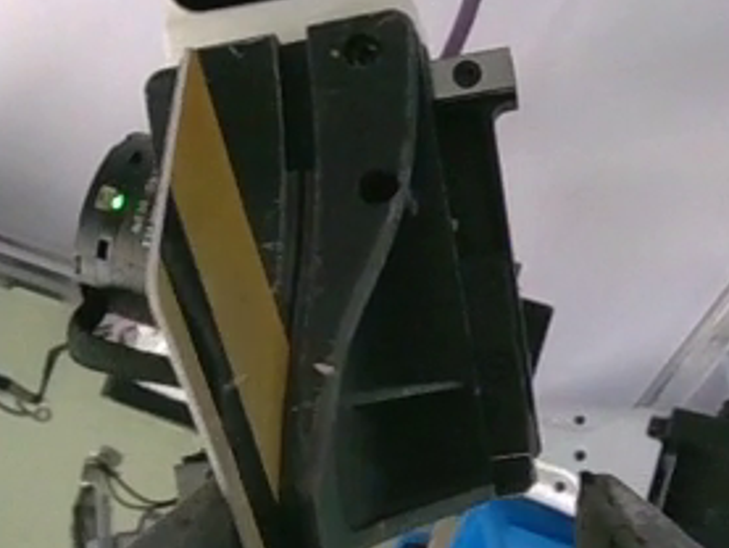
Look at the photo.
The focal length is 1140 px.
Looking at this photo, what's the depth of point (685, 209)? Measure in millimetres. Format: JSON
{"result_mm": 820}
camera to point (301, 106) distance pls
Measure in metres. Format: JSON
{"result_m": 0.230}
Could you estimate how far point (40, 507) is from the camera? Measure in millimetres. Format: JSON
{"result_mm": 1086}
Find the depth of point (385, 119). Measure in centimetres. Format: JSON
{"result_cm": 22.1}
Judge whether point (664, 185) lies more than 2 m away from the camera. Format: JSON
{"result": false}
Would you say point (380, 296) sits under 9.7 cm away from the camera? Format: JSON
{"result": false}
